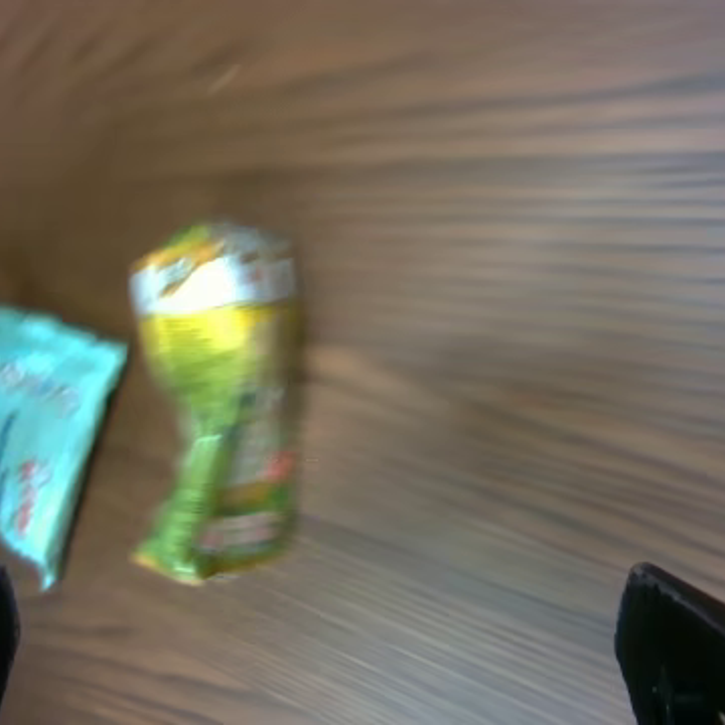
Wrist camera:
Input: Suppose the robot wants the teal packet seen at (x=45, y=379) dead centre in its view. Should it rotate the camera left or right?
Options: right | left
Output: left
Input: For a vector drawn from the green packet seen at (x=214, y=295) to the teal packet seen at (x=45, y=379) in image coordinates, does its horizontal component point right or left?
Options: left | right
Output: left
Input: Which border of the frame, right or left, lies nearest the green packet seen at (x=214, y=295)?
Options: left | right
Output: left
